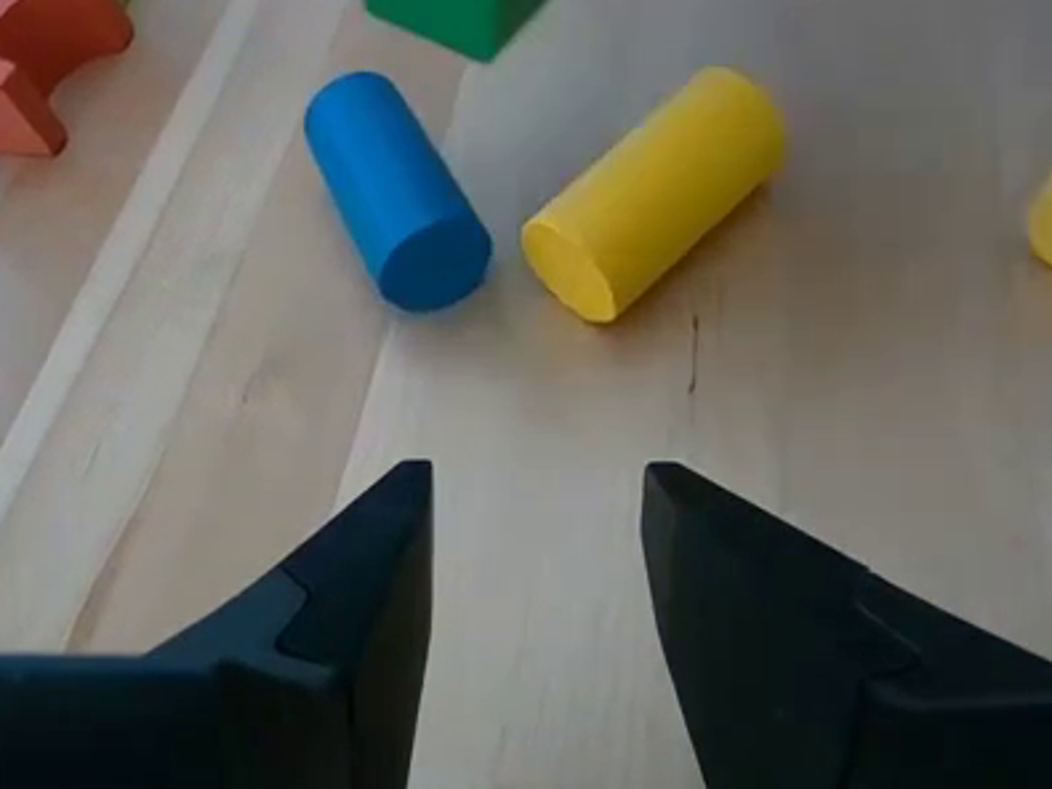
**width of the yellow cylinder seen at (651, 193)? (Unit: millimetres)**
28 millimetres

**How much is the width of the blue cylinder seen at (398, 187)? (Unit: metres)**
0.028 metres

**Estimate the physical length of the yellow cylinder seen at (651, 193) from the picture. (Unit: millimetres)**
66 millimetres

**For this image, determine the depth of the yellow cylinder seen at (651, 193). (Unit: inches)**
7.4 inches

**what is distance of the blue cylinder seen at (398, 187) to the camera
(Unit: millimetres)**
202 millimetres

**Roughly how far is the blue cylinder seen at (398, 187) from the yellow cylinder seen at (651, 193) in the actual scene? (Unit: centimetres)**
5.8 centimetres

